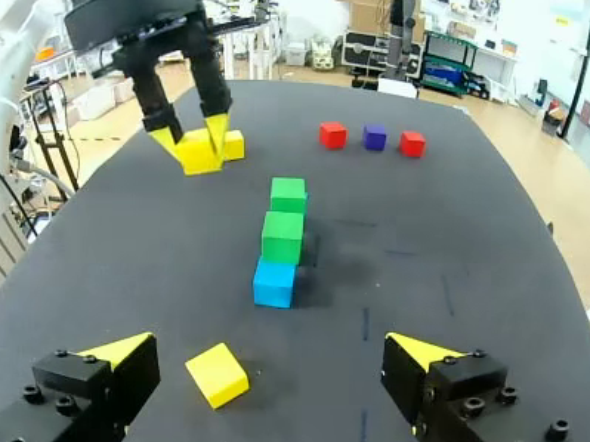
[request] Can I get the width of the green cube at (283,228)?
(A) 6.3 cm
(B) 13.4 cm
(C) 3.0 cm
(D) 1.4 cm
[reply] C
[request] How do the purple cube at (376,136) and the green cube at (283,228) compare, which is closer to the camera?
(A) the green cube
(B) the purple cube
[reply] A
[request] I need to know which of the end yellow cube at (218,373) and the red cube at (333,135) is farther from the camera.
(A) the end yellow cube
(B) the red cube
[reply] B
